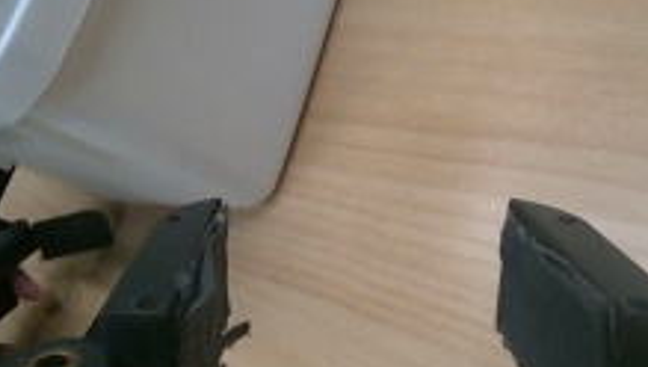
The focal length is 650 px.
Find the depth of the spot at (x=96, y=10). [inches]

8.6 inches

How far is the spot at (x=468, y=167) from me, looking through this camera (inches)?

9.2 inches

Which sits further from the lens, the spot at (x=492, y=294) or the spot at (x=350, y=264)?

the spot at (x=350, y=264)

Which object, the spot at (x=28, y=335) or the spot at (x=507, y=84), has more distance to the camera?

the spot at (x=28, y=335)

